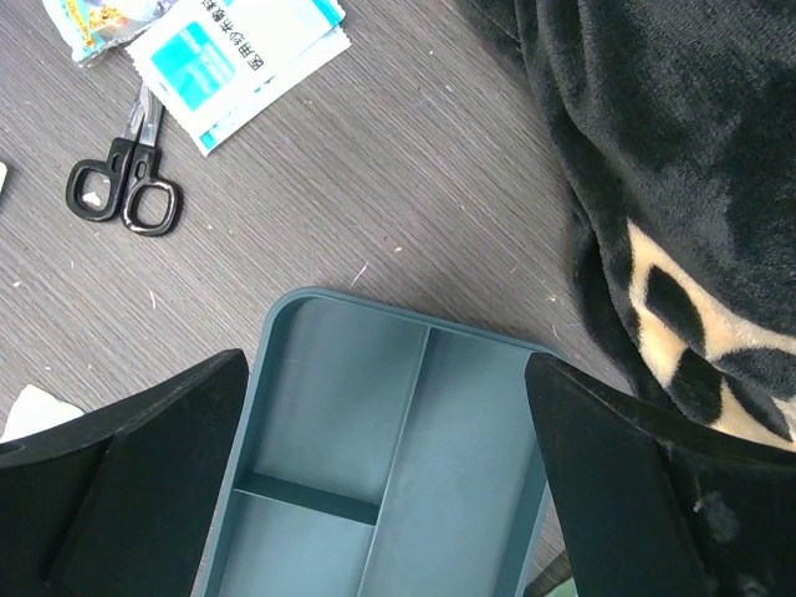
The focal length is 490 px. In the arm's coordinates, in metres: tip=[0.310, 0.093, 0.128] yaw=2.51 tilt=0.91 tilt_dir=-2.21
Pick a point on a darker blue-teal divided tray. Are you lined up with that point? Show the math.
Darker blue-teal divided tray: pixel (386, 473)
Spot straight below the gripper: (383, 344)
Error right in the picture ~ 0.002 m
Error up in the picture ~ -0.069 m
Picture right, in the arm's axes = (cos(yaw), sin(yaw)) = (cos(2.51), sin(2.51)) = (-0.807, 0.590)
Picture up, in the arm's axes = (-sin(yaw), cos(yaw)) = (-0.590, -0.807)
Move = error right * picture right + error up * picture up = 0.002 * (-0.807, 0.590) + (-0.069) * (-0.590, -0.807) = (0.039, 0.057) m
Target = tip + move = (0.310, 0.093) + (0.039, 0.057) = (0.349, 0.150) m
Length of the move = sqrt(0.039**2 + 0.057**2) = 0.069 m
Lined up (within 0.02 m)? 0.069 >= 0.02, so no
